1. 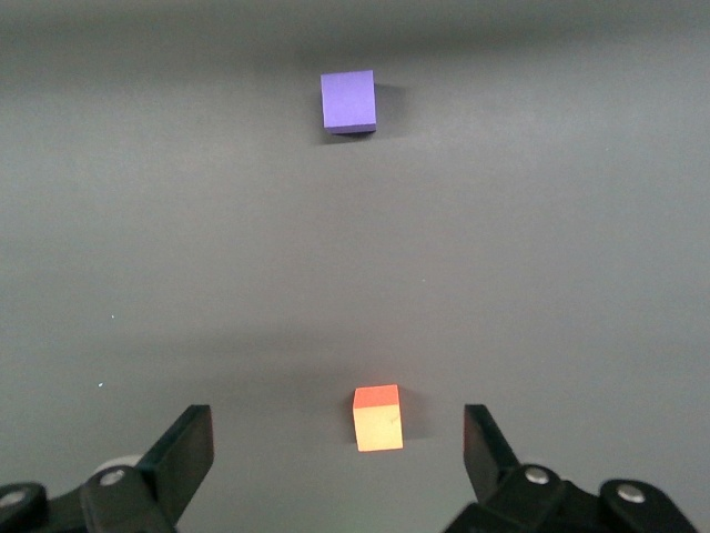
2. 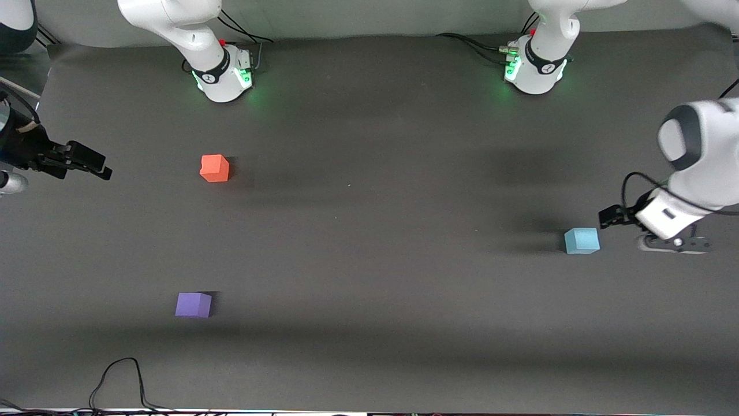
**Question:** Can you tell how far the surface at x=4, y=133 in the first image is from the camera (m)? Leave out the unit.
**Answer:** 0.590

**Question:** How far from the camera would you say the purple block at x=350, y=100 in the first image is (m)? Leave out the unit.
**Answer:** 0.505

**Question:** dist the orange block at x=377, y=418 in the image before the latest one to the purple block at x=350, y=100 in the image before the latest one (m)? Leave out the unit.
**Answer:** 0.403

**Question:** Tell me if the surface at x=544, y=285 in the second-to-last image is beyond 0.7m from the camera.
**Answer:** no

